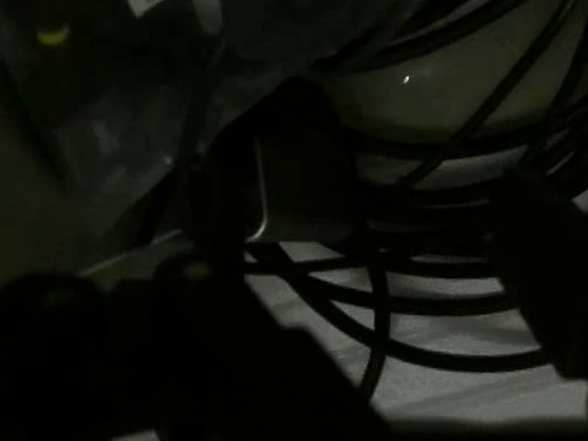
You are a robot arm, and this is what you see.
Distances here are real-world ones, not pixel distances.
Q: Between pixel (x=377, y=85) and pixel (x=476, y=67), how far is it? Roughly is fine.
A: 3cm
Q: Distance of pixel (x=449, y=205) from the lens? Roughly is fine.
A: 26cm
Q: distance camera pixel (x=377, y=85)
Roughly is fine.
A: 24cm
Q: Is distance camera to pixel (x=476, y=67) smaller than 11cm? (yes/no)
A: no
Q: Let me know the depth of pixel (x=552, y=158). Roughly is fine.
A: 26cm
Q: Along the viewing direction, how far away is pixel (x=398, y=127)? Roughly is fine.
A: 25cm
Q: Distance from pixel (x=449, y=205) to pixel (x=398, y=127)? Roughly is fine.
A: 3cm
